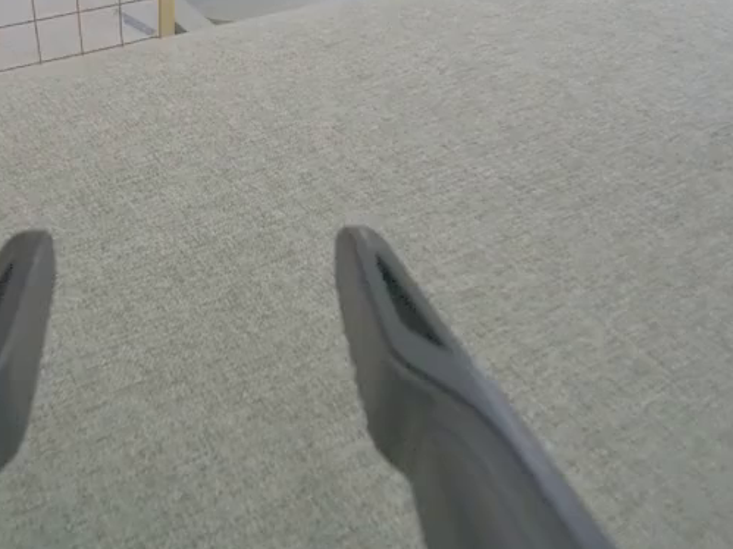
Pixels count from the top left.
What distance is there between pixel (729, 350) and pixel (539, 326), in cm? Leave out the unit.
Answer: 4.2
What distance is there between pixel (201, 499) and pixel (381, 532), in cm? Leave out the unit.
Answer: 3.3
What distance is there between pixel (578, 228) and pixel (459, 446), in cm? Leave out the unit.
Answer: 13.7
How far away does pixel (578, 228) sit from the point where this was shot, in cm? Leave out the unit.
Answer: 21.6
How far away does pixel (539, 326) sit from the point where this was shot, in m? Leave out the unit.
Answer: 0.187
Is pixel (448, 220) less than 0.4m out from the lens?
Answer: yes
